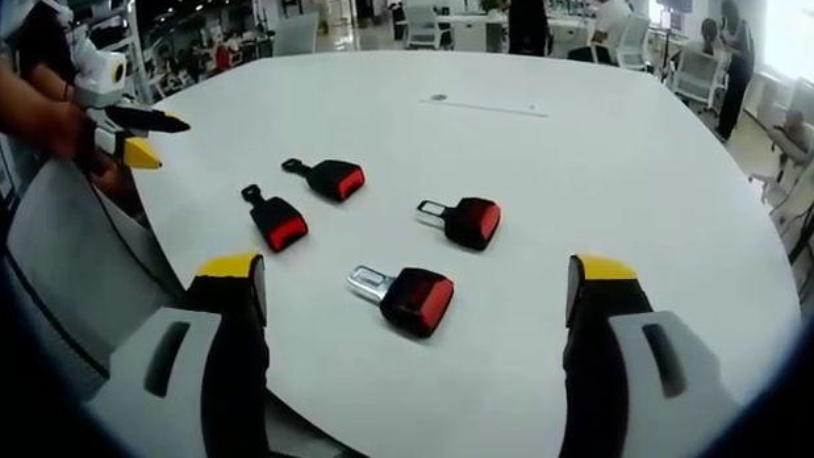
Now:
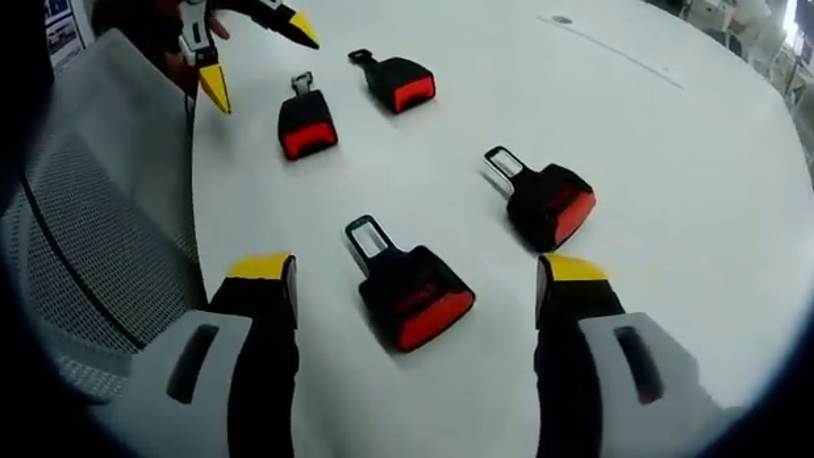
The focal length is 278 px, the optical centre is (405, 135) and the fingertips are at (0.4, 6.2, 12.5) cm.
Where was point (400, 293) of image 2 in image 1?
[409, 294]
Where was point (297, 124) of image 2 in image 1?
[277, 223]
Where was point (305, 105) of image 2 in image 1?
[273, 209]
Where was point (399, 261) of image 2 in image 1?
[397, 279]
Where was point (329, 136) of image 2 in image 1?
[302, 226]
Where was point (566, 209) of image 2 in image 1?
[483, 217]
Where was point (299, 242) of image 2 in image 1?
[315, 303]
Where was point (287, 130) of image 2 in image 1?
[270, 230]
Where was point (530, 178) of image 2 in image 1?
[452, 211]
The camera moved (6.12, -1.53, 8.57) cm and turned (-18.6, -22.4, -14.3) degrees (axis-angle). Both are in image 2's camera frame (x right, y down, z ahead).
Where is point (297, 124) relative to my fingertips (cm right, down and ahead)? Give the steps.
Same point in image 1: (277, 223)
Lens distortion: too large to triangulate
Depth: about 22.8 cm
Right of the camera: about -9.3 cm
Down from the camera: about -1.0 cm
Offset = (right, down, depth) - fingertips = (-9.3, -1.0, 22.8) - (0.4, 6.2, 12.5) = (-9.7, -7.2, 10.3) cm
Between the fingers? no
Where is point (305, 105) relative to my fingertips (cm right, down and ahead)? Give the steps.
Same point in image 1: (273, 209)
Lens distortion: too large to triangulate
Depth: about 25.2 cm
Right of the camera: about -9.5 cm
Down from the camera: about -2.8 cm
Offset = (right, down, depth) - fingertips = (-9.5, -2.8, 25.2) - (0.4, 6.2, 12.5) = (-9.9, -9.0, 12.7) cm
Between the fingers? no
